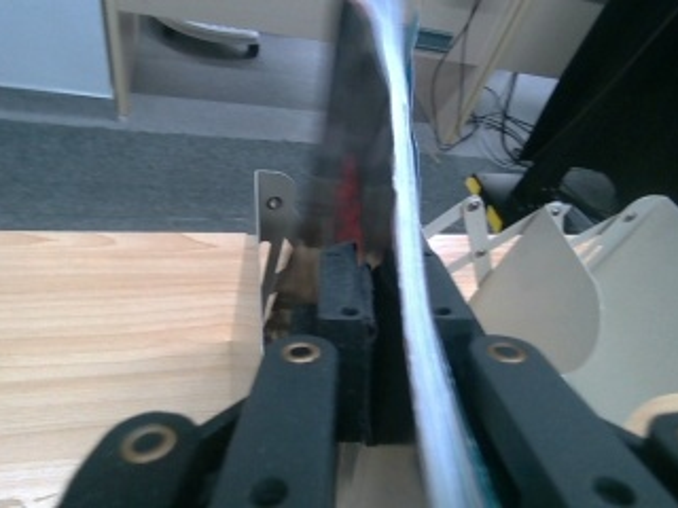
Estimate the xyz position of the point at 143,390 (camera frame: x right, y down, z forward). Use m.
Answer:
(-0.136, 0.095, 0.315)

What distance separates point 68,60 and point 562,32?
1.54 meters

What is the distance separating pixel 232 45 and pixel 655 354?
1891 millimetres

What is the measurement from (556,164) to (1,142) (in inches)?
65.25

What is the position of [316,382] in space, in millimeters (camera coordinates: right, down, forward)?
(-3, 19, 67)

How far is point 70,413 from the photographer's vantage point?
0.965 feet

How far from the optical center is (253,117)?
1616mm

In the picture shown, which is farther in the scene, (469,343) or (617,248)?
(617,248)

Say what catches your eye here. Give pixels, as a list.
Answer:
- thin magazine (382, 159)

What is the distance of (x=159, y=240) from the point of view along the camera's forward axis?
403mm

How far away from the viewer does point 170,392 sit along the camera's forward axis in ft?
1.05

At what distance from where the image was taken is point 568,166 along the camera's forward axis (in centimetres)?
151.5

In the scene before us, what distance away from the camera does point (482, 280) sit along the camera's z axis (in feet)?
1.26

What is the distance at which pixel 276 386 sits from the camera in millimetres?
65

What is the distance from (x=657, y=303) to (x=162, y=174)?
1266 millimetres

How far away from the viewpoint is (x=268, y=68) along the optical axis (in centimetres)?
184.6

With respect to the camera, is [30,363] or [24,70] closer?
[30,363]

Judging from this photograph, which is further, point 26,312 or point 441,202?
point 441,202
